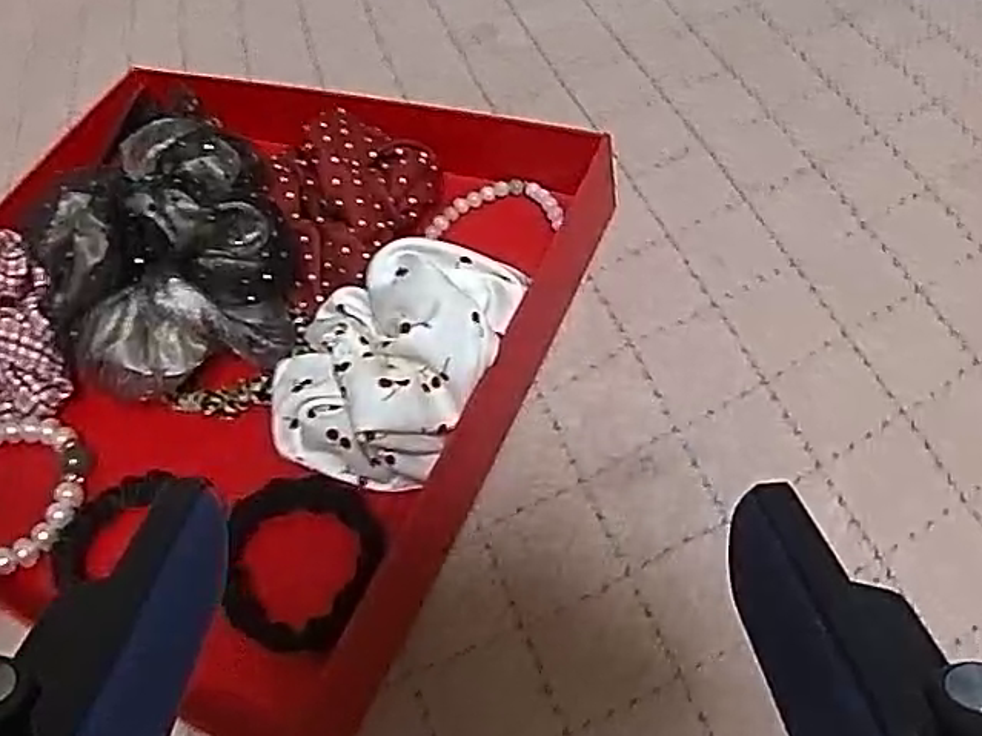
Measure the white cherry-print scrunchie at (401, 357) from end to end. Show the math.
Physical size: about 8.0 cm
Edges: (325, 473), (451, 245)
Apparent size = sqrt((451 - 325)^2 + (473 - 245)^2) = 260 px
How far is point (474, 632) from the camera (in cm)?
25.0
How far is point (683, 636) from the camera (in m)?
0.238
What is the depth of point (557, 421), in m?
0.295
